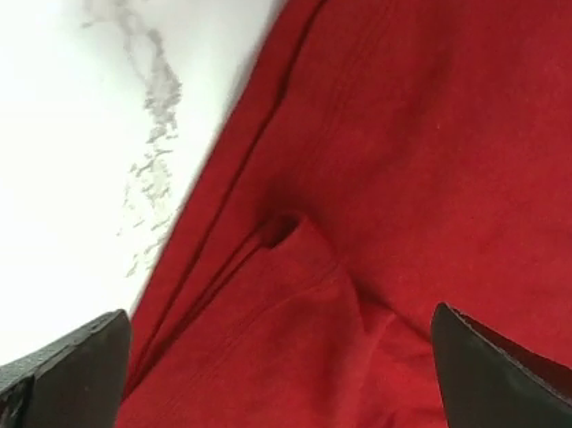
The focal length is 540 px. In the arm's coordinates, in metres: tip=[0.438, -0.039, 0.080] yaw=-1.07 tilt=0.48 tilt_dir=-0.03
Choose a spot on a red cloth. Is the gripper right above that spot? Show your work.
Red cloth: pixel (472, 121)
Where the gripper would land: (236, 232)
Error right in the image: about 0.092 m
Error up in the image: about 0.037 m
Image right, in the arm's axes = (cos(yaw), sin(yaw)) = (cos(-1.07), sin(-1.07)) = (0.480, -0.877)
Image up, in the arm's axes = (-sin(yaw), cos(yaw)) = (0.877, 0.480)
Move = error right * image right + error up * image up = 0.092 * (0.480, -0.877) + 0.037 * (0.877, 0.480) = (0.077, -0.063) m
Target = tip + move = (0.438, -0.039) + (0.077, -0.063) = (0.515, -0.102) m
Distance to move = sqrt(0.077^2 + (-0.063)^2) = 0.099 m
Lined up (within 0.02 m)? 0.099 >= 0.02, so no
